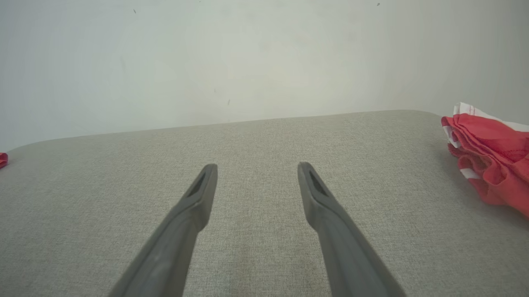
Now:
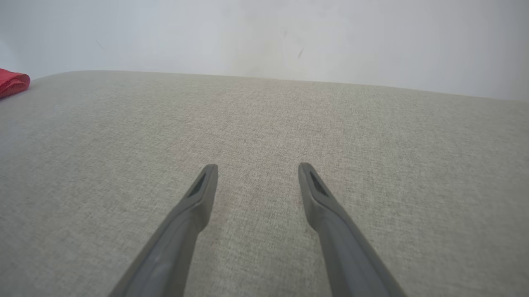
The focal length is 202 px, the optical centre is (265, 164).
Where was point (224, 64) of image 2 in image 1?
[170, 118]
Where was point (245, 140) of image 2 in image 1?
[195, 165]
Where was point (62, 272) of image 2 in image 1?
[115, 241]
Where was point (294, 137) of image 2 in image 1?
[222, 158]
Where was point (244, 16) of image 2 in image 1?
[180, 83]
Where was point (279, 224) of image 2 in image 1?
[217, 196]
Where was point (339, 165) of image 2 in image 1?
[245, 166]
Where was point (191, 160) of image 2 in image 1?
[167, 181]
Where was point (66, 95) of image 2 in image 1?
[56, 163]
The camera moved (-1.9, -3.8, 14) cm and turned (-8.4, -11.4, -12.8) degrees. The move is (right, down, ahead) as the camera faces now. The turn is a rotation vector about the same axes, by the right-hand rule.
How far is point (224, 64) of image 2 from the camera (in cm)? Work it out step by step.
Match in image 1: (170, 118)
Lens distortion: small
Without the rotation = (170, 118) rotated by (8.4, 11.4, 12.8) degrees = (227, 74)
Disparity in y = 74 − 64 = 10 px
Pixels from centre = 74 − 164 = -90 px
Depth = (focal length × move down − pixels from centre × move ahead) / disparity = (202 × (-3.8) − (-90) × 14) / 10 = (-767.6 − (-1260)) / 10 = 492.4 / 10 = 49.2 cm
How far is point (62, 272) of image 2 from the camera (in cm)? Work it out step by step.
Match in image 1: (115, 241)
Lens distortion: too large to triangulate
Depth ≈ 9.4 cm
